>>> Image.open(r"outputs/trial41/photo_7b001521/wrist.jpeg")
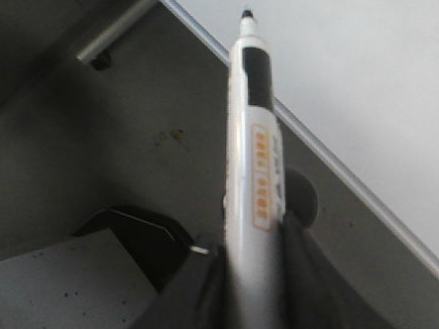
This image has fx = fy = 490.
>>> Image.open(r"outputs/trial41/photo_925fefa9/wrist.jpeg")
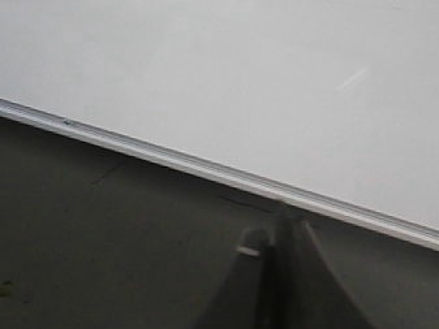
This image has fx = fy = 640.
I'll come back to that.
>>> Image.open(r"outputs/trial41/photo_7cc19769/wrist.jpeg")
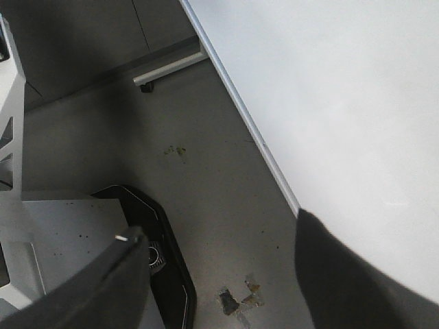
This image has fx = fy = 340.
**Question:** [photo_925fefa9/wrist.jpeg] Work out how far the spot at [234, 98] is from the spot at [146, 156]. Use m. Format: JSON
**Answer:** {"answer_m": 0.103}

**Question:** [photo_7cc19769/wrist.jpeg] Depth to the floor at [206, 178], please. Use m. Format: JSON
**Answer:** {"answer_m": 1.148}

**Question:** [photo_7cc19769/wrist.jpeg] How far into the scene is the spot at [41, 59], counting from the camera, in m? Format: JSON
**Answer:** {"answer_m": 1.017}

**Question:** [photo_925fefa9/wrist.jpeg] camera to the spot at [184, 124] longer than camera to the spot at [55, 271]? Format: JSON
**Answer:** {"answer": false}

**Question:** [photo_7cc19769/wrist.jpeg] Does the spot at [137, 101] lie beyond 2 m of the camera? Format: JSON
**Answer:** {"answer": false}

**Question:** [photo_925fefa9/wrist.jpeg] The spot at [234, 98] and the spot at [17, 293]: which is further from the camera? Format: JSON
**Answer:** {"answer": "spot at [17, 293]"}

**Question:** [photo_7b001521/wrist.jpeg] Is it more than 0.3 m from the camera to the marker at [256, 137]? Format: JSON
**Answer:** {"answer": false}

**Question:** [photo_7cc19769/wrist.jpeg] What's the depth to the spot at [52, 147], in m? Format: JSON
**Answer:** {"answer_m": 1.196}

